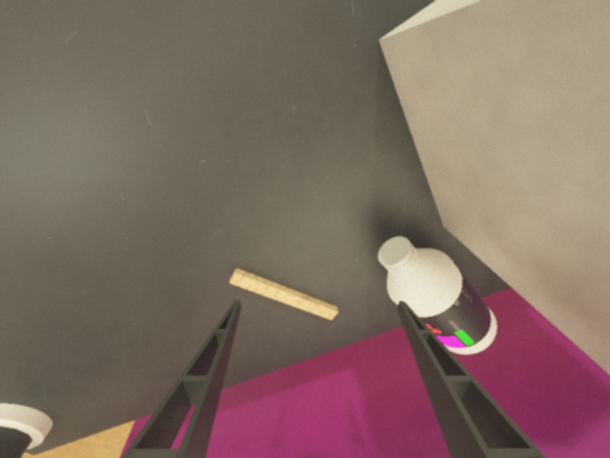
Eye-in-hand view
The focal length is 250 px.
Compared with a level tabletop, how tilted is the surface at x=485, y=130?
90°
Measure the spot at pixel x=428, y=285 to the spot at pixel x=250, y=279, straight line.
16cm
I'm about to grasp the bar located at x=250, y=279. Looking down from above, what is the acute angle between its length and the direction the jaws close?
31°
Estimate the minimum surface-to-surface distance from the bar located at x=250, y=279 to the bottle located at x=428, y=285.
7cm
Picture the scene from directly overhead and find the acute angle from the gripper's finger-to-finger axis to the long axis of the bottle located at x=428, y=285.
47°
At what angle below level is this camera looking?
59°
